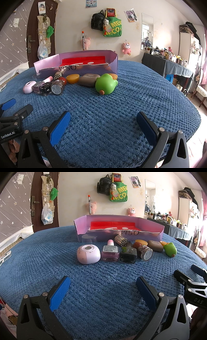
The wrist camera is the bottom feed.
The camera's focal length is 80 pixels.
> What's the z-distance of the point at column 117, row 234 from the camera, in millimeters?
Roughly 218 millimeters.
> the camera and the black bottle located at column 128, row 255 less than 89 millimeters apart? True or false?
false
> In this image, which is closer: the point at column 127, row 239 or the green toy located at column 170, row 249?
the green toy located at column 170, row 249
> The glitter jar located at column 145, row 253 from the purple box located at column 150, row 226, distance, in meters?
~0.250 meters
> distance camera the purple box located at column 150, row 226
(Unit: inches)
Somewhere near 12.2 inches.
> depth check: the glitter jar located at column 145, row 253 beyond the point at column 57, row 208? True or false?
false
